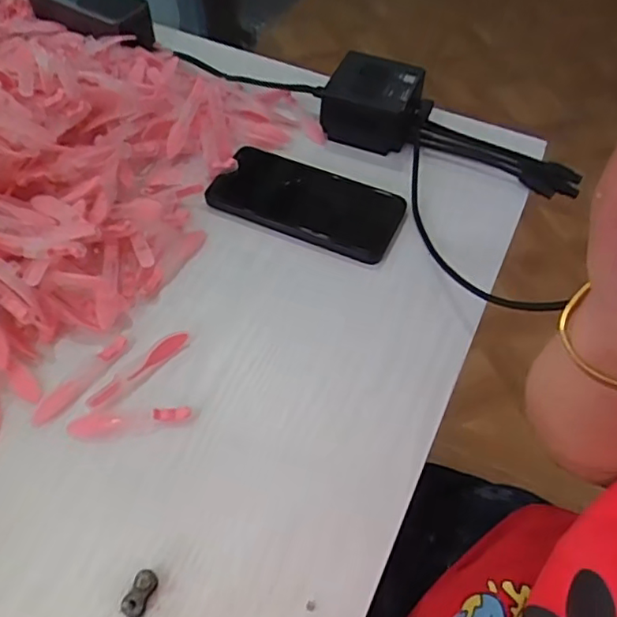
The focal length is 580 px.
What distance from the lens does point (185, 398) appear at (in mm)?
381

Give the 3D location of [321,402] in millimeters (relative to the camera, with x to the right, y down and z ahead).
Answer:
(9, 62, 382)

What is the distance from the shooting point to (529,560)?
1.257ft

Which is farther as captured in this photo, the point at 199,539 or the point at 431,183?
the point at 431,183

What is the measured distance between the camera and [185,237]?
45.8 centimetres

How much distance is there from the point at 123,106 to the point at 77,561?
1.232ft

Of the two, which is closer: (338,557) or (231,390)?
(338,557)

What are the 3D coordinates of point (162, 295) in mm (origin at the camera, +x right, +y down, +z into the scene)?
(-110, -10, 434)

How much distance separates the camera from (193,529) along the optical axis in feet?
1.079

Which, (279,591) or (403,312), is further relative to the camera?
(403,312)

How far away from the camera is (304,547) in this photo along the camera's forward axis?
0.324 m

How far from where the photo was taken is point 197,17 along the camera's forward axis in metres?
1.539

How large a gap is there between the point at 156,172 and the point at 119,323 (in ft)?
0.536

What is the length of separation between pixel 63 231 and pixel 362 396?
0.781 feet

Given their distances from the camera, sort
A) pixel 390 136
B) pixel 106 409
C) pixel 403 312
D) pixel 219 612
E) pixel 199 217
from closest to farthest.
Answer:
pixel 219 612, pixel 106 409, pixel 403 312, pixel 199 217, pixel 390 136

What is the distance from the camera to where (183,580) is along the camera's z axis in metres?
0.318

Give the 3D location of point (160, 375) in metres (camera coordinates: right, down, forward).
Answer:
(-0.101, 0.046, 0.393)

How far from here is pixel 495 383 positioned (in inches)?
47.93

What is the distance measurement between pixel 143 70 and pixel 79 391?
0.312m

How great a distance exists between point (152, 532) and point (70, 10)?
529 mm

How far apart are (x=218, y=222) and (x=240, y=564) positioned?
269 millimetres

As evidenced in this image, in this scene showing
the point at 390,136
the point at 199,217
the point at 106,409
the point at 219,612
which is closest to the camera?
the point at 219,612

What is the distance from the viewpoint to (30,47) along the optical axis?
1.645 feet
